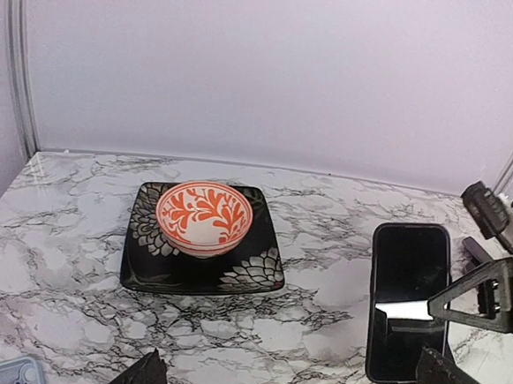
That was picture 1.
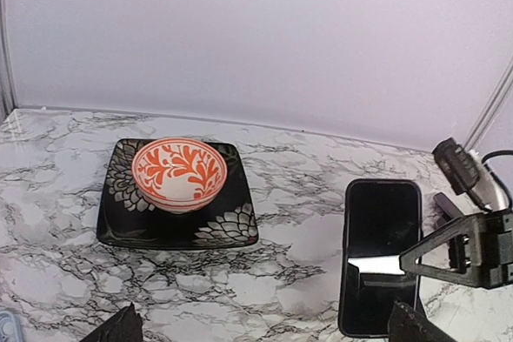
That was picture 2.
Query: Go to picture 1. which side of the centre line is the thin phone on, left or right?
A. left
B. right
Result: B
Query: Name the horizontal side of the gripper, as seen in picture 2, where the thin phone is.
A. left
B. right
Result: B
